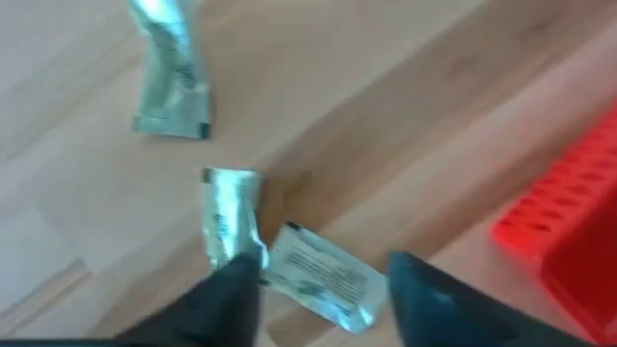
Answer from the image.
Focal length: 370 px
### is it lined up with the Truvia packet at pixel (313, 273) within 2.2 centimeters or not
No.

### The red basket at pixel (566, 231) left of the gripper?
No.

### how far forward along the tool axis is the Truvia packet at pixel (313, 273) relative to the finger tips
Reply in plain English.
To be level with the Truvia packet at pixel (313, 273), the gripper must still advance 60 millimeters.

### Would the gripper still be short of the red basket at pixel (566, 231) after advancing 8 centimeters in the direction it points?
No.

